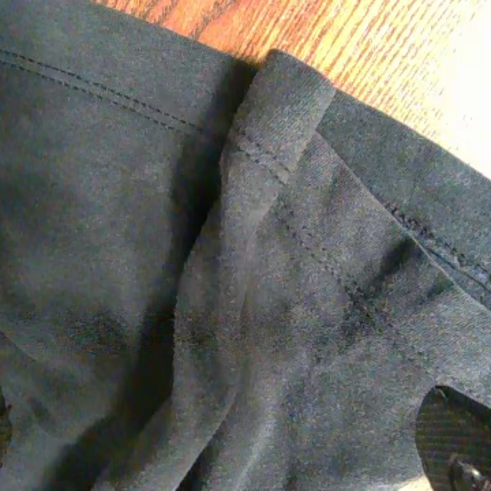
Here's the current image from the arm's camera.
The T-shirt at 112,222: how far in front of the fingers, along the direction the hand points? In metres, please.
0.062 metres
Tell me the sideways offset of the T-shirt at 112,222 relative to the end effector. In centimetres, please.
left 3.3 centimetres
